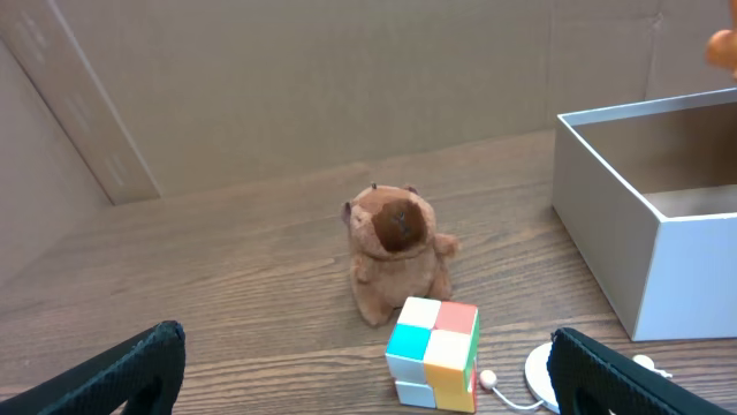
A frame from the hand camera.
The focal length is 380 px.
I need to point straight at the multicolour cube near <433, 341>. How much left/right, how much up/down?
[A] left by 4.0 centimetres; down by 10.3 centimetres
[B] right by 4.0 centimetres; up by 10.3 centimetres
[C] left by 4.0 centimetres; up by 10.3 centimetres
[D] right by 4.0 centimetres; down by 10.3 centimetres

D

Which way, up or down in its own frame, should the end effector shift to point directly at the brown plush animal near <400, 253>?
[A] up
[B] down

B

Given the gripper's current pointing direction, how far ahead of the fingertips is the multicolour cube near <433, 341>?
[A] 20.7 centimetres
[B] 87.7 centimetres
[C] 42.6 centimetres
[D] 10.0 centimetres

D

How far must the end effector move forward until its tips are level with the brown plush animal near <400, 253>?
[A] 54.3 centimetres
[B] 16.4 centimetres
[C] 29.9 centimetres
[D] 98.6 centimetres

B

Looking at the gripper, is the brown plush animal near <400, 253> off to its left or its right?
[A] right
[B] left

A

